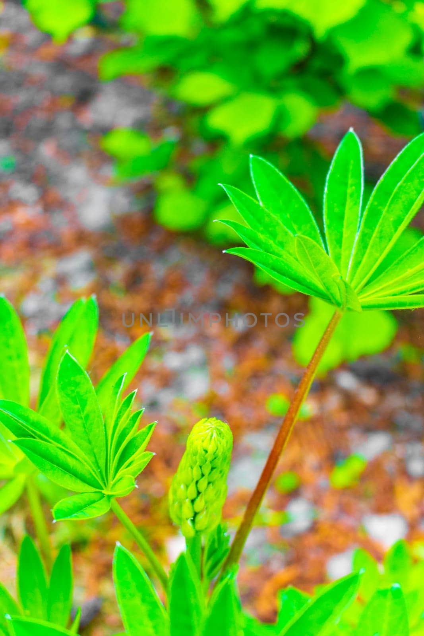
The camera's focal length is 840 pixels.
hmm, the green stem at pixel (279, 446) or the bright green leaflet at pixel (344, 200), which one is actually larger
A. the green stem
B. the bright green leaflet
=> A
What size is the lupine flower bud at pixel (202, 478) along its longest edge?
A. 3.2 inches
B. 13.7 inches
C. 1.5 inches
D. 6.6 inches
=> C
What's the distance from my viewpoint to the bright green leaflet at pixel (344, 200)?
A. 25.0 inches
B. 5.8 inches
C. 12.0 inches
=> C
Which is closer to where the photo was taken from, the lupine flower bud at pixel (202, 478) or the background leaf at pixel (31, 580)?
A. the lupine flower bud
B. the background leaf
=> A
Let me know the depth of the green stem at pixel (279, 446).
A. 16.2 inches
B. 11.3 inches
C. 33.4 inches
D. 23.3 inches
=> B
